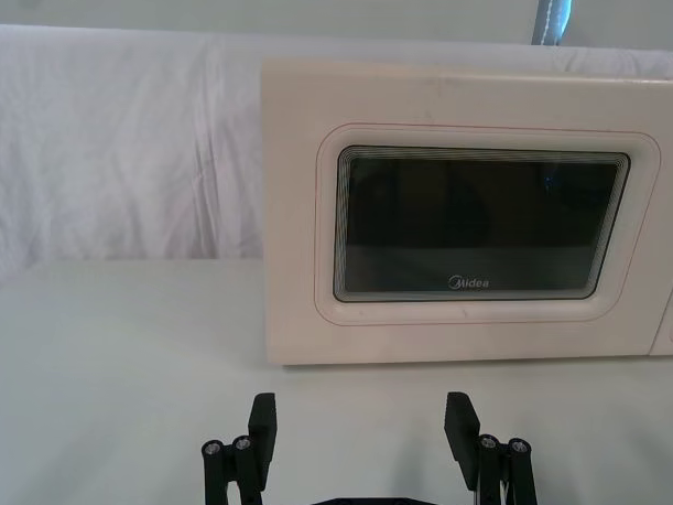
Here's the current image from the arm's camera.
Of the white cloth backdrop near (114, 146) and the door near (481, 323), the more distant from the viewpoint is the white cloth backdrop.
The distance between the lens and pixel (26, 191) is 63.7 centimetres.
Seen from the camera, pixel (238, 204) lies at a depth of 66.7 centimetres.
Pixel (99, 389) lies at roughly 35.8 centimetres from the camera.
